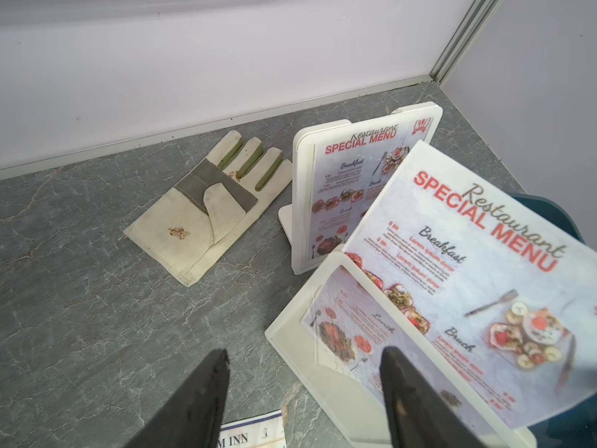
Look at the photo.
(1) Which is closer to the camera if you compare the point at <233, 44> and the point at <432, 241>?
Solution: The point at <432, 241>.
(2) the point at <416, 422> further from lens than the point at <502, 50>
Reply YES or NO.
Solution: NO.
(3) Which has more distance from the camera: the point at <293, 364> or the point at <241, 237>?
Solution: The point at <241, 237>.
